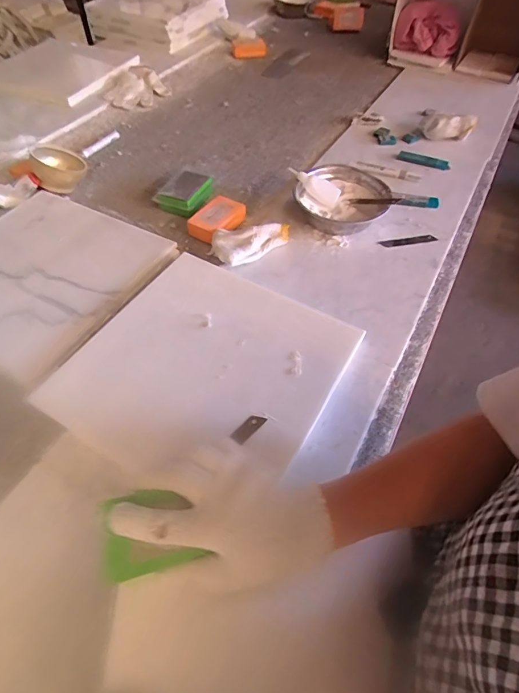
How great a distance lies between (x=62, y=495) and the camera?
0.44 metres

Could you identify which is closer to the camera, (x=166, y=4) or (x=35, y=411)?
(x=35, y=411)

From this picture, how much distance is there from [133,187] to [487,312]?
4.644 feet

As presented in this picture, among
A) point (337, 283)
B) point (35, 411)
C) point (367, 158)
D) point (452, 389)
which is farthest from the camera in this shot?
point (452, 389)

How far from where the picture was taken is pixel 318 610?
1.198 feet

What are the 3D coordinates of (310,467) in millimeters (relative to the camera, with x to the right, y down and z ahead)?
(56, 131, 459)

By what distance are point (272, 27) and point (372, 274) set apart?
1132 mm

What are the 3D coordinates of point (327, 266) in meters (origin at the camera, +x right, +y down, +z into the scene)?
(0.108, -0.126, 0.652)

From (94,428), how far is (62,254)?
0.31 m

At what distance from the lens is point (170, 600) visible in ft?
1.06

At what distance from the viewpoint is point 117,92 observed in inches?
39.10

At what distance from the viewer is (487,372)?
58.66 inches

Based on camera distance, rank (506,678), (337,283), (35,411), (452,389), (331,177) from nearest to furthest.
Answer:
(506,678)
(35,411)
(337,283)
(331,177)
(452,389)

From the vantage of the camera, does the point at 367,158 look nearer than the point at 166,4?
Yes

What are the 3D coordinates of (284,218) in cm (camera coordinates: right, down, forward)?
(4.4, -22.3, 71.9)

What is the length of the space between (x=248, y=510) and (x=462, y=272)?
67.04 inches

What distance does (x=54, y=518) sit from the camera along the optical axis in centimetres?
42.7

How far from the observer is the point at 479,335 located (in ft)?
5.15

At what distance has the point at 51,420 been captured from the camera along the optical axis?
492 mm

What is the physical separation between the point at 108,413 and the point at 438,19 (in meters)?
1.29

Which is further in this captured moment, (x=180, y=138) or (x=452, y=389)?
(x=452, y=389)

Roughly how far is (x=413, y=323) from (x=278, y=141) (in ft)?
1.78

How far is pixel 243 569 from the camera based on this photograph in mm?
332
